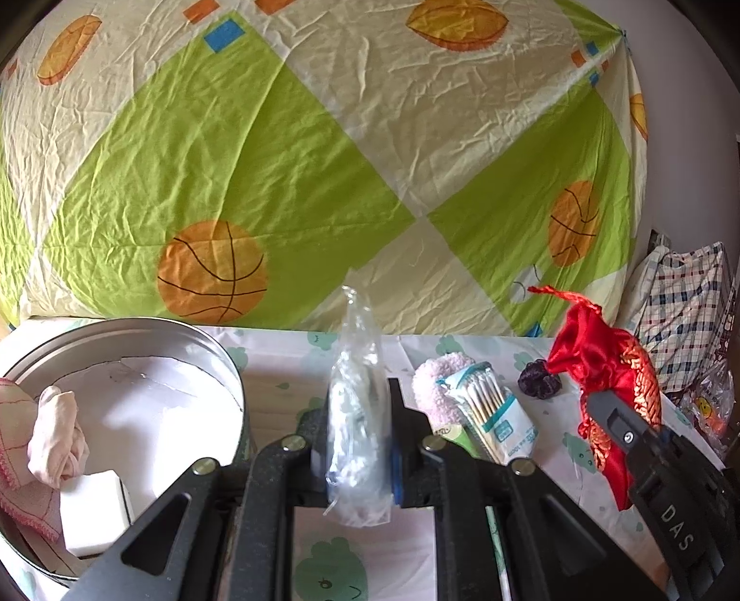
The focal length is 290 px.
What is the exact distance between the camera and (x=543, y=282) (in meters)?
0.436

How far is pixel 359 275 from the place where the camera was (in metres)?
0.375

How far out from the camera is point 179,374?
247 mm

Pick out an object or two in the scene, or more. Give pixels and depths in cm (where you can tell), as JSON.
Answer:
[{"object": "pale pink crumpled cloth", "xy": [56, 436]}, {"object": "round silver metal tin", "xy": [219, 350], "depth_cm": 21.7}, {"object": "pink-edged checked cloth", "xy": [9, 445]}, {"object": "fluffy pink sock", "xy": [431, 388], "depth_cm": 24.6}, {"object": "white rectangular sponge block", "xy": [93, 512]}]

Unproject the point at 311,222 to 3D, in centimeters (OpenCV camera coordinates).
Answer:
(-6.5, -8.7, 31.4)

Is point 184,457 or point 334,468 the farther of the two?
point 184,457

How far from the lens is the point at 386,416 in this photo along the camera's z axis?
8.5 centimetres

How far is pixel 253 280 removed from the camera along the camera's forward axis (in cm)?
33.2

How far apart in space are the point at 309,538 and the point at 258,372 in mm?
195

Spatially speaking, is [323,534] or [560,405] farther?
[560,405]

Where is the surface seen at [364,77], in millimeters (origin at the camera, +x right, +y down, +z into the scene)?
(-5, -245, 251)

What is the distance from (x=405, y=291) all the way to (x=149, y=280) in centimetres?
34.6

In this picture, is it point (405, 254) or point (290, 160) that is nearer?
point (290, 160)

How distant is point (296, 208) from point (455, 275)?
9.42 inches

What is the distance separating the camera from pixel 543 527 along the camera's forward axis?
42 millimetres

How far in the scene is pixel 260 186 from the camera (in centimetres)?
27.9

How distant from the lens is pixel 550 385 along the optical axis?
0.308 meters

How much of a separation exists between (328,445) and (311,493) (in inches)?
0.62
